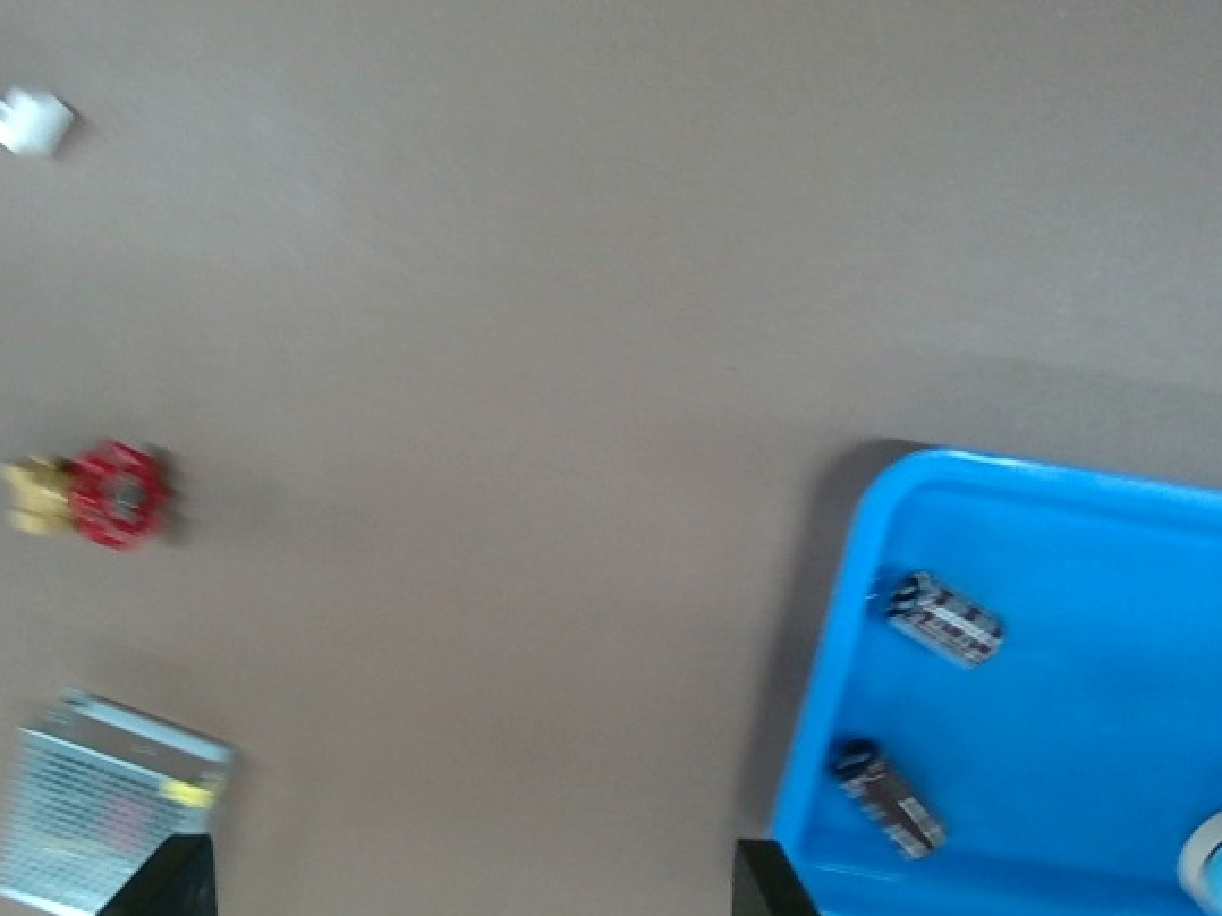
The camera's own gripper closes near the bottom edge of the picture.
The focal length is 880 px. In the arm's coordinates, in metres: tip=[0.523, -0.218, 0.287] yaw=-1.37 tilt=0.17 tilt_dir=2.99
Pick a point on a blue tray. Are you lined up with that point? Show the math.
Blue tray: at (1068, 758)
Spot straight below the gripper: (542, 534)
Offset right in the image ≈ 0.276 m
Offset up in the image ≈ -0.123 m
Image right, in the arm's axes = (cos(yaw), sin(yaw)) = (cos(-1.37), sin(-1.37)) = (0.199, -0.980)
Image up, in the arm's axes = (-sin(yaw), cos(yaw)) = (0.980, 0.199)
Move = offset right * image right + offset up * image up = 0.276 * (0.199, -0.980) + (-0.123) * (0.980, 0.199) = (-0.066, -0.295) m
New position = tip + move = (0.523, -0.218) + (-0.066, -0.295) = (0.457, -0.513) m
Distance to move = sqrt((-0.066)^2 + (-0.295)^2) = 0.302 m
Lined up (within 0.02 m)? 0.302 >= 0.02, so no
